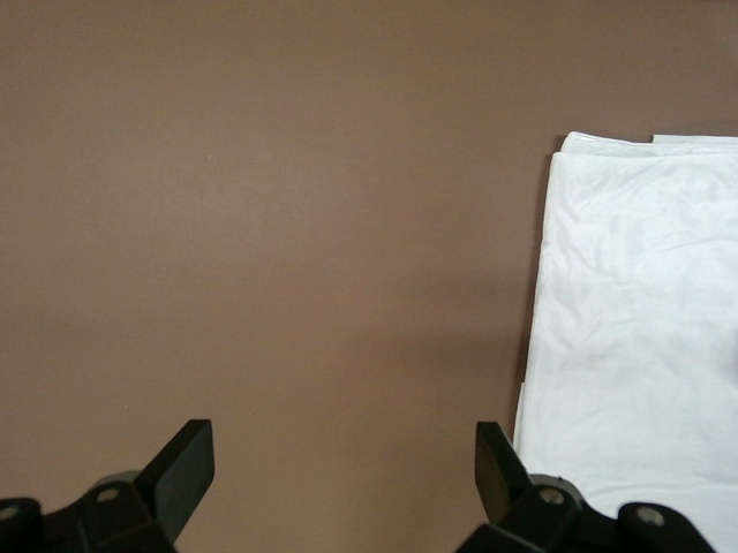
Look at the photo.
(1) Tell me the distance from the viewpoint to pixel column 268, row 130. Tell me briefly.
Solution: Roughly 577 mm.
(2) the depth at pixel column 22, row 156? Tell me briefly.
Solution: Close to 580 mm.
(3) Roughly how far is pixel column 268, row 130 from pixel column 226, row 183 in the actual scene? Tell me briefly.
Solution: 88 mm
(4) Straight-line distance, pixel column 76, row 157 to pixel column 239, row 266? Answer in a sentence.
Solution: I'd say 255 mm.
(5) Are the camera and pixel column 314, row 323 less than 400 mm apart? Yes or no?
Solution: No.
(6) If you measured straight from pixel column 314, row 323 to pixel column 130, row 529 with a ruler, what would you get? Tell me briefly.
Solution: About 515 mm, straight-line.
(7) Pixel column 130, row 529 or pixel column 239, row 266: which one is nearer the camera? Tell me briefly.
Solution: Pixel column 130, row 529.
